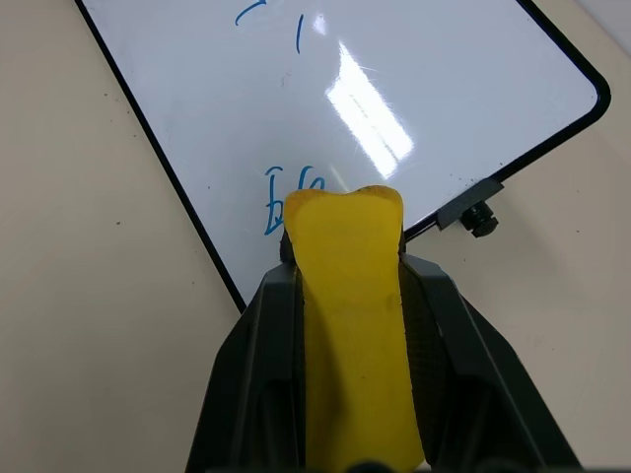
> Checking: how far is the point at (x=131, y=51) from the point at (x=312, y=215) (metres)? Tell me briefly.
0.189m
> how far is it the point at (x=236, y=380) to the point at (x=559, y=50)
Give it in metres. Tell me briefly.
Close to 0.175m.
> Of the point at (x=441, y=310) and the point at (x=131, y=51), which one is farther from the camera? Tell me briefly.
The point at (x=131, y=51) sits farther back.
